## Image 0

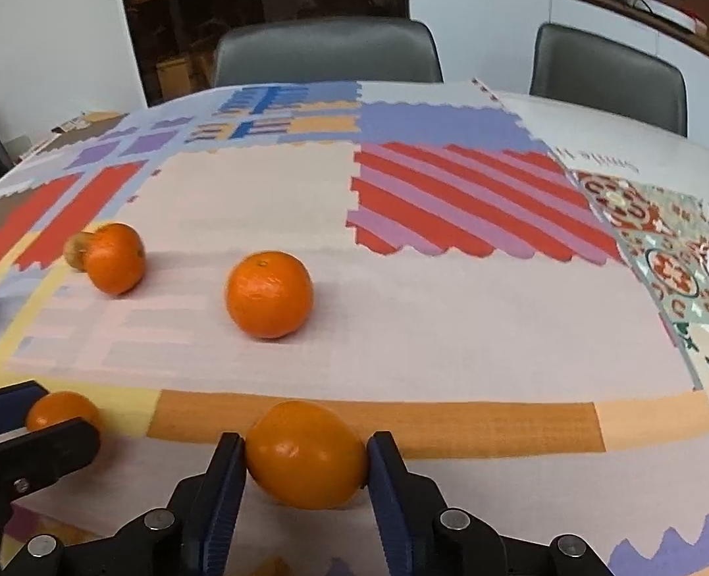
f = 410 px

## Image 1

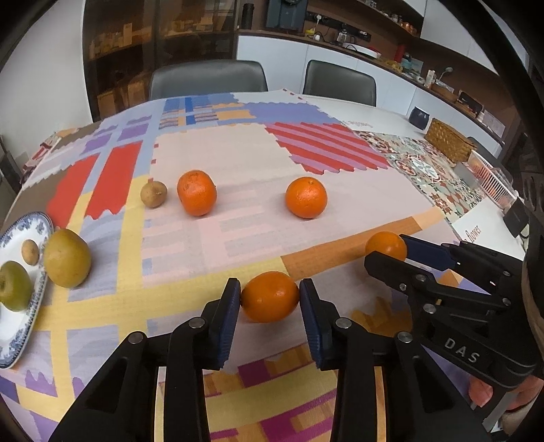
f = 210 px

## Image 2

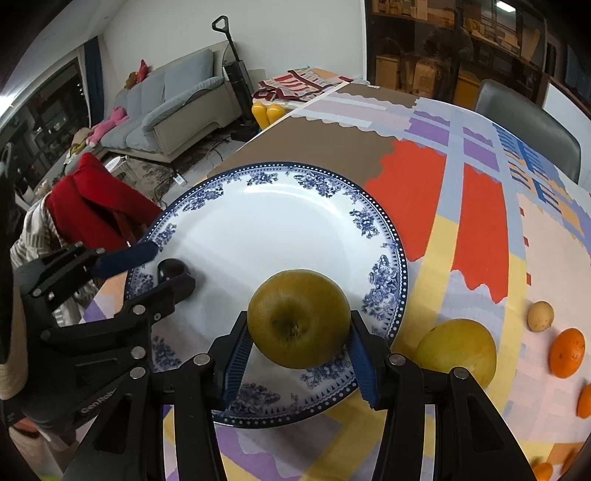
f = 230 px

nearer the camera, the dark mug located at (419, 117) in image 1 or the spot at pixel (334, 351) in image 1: spot at pixel (334, 351) in image 1
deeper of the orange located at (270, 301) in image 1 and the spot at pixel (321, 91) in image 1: spot at pixel (321, 91) in image 1
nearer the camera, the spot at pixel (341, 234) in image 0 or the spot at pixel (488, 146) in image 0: spot at pixel (341, 234) in image 0
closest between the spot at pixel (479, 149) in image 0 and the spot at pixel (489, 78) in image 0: spot at pixel (479, 149) in image 0
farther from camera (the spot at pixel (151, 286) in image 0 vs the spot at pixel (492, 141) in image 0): spot at pixel (492, 141) in image 0
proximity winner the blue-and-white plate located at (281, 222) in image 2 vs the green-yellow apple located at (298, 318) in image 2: green-yellow apple
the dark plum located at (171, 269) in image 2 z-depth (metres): 0.140
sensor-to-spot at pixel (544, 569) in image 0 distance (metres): 0.062
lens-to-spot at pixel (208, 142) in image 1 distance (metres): 0.282
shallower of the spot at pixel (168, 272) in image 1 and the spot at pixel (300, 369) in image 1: spot at pixel (300, 369) in image 1
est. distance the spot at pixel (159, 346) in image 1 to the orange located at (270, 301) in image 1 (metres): 0.063
